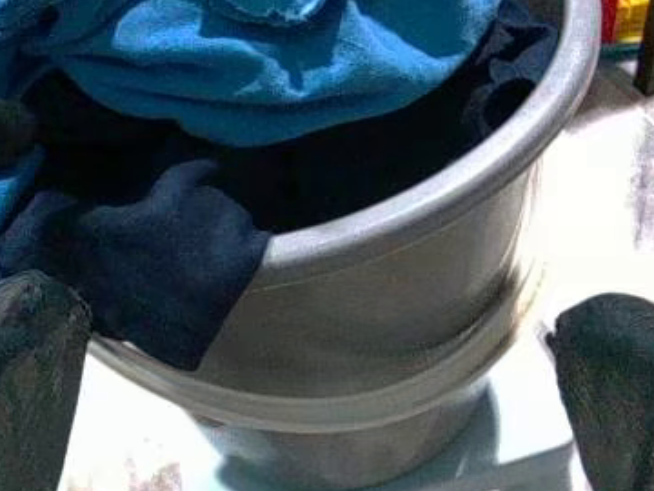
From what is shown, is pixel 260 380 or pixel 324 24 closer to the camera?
pixel 324 24

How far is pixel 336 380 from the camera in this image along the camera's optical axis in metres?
0.336

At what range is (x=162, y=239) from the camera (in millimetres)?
250

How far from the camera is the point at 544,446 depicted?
51.7 cm

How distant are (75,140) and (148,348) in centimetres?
8.6

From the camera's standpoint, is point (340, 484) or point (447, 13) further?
point (340, 484)

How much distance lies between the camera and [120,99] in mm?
264

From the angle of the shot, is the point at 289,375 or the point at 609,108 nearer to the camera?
the point at 289,375

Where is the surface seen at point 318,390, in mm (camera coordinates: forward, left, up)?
(334, 4, -67)

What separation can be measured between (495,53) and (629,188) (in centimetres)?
77.1

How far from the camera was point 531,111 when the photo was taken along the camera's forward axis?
289 mm

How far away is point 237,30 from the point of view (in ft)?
0.852

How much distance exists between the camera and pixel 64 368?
0.089 m

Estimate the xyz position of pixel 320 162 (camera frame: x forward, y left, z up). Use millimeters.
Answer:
(295, 3, 33)

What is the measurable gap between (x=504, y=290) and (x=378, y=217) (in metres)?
0.158

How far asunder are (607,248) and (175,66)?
80.8cm

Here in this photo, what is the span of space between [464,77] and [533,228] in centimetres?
10.8

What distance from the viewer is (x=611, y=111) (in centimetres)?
111.4

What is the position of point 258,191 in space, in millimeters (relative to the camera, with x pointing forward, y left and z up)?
(282, 27, 20)

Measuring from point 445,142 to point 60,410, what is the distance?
237 millimetres

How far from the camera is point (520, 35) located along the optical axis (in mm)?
327

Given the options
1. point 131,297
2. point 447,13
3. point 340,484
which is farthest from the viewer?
point 340,484

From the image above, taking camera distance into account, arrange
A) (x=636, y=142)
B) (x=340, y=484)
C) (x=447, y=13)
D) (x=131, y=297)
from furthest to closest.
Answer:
(x=636, y=142), (x=340, y=484), (x=447, y=13), (x=131, y=297)
